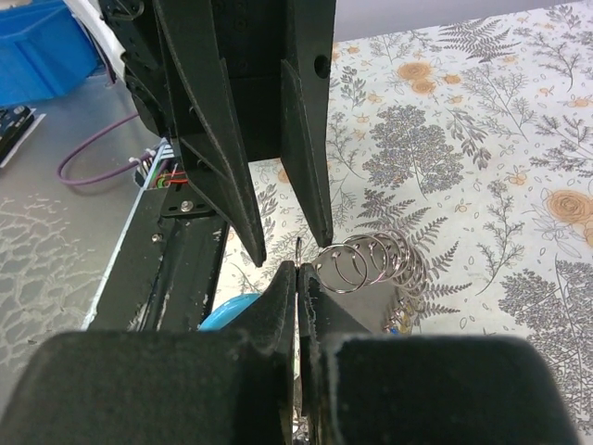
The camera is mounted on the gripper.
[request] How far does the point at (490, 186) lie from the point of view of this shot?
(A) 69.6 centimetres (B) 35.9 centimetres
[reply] B
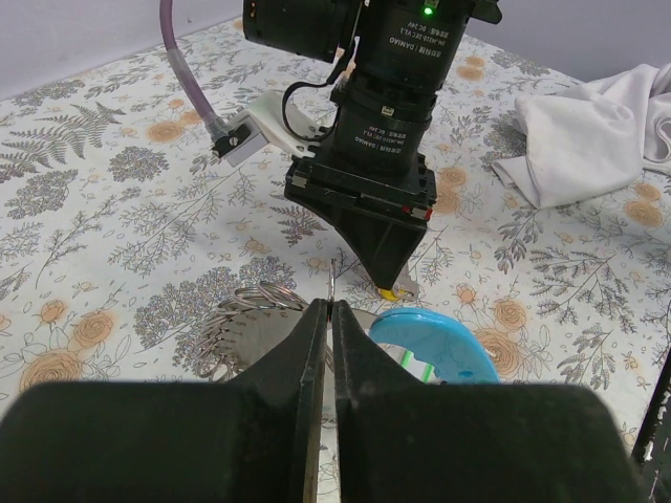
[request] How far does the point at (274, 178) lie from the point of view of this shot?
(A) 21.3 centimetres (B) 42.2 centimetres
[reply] B
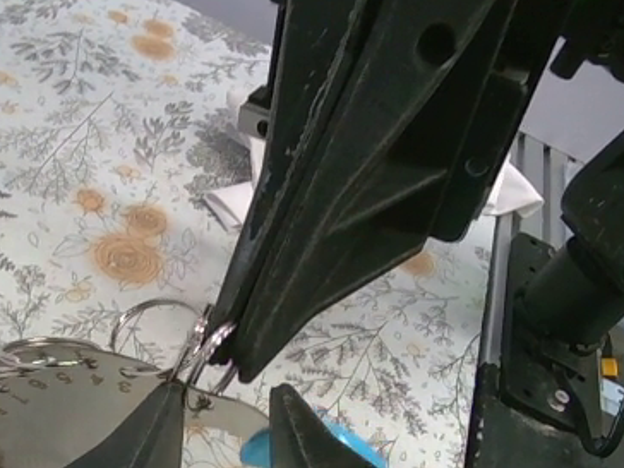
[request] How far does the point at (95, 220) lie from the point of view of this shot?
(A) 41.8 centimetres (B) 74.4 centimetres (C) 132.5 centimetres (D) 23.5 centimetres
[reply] A
